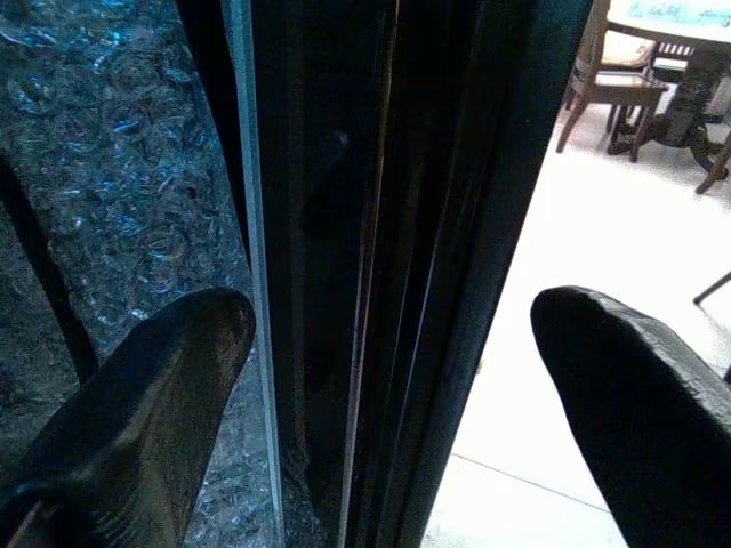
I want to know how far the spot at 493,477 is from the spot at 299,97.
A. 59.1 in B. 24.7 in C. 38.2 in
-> C
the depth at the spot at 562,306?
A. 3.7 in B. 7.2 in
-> A
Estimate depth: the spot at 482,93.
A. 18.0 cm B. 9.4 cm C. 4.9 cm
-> B
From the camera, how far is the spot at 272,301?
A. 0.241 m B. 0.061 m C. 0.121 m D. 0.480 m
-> C
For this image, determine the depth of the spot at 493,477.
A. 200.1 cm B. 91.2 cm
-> B
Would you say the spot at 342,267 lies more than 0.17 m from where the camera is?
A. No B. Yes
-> A
